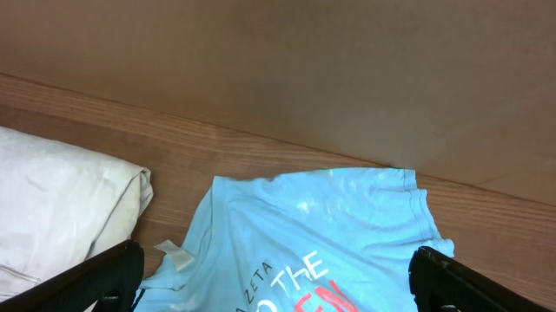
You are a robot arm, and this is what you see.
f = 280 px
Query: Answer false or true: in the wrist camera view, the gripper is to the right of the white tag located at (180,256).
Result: true
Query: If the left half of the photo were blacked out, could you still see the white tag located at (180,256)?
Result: no
